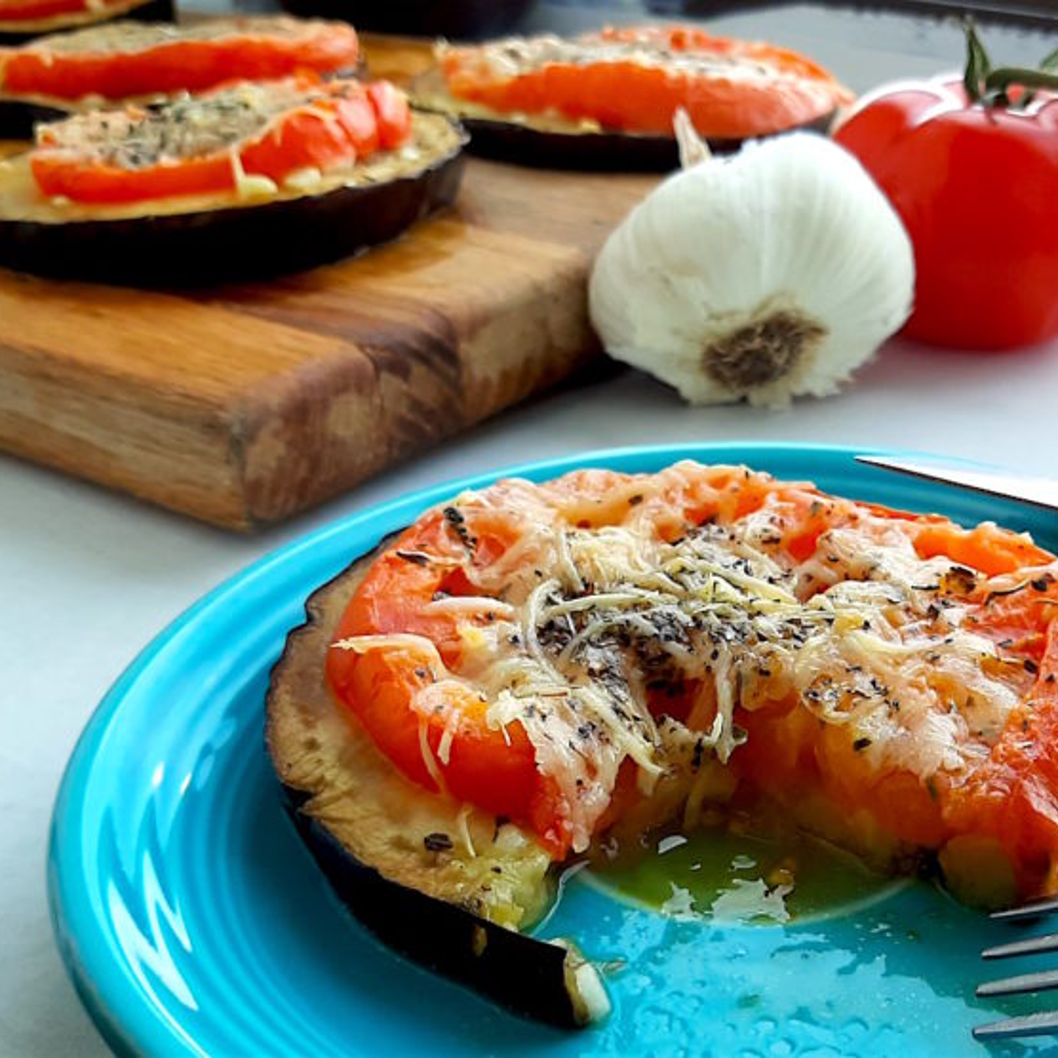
the roasted tomato slice at pixel x=217, y=141 measured length: 70 mm
camera-to-roasted eggplant slice at pixel x=674, y=687 distance: 302 mm
range to the roasted tomato slice at pixel x=217, y=141: 436 mm
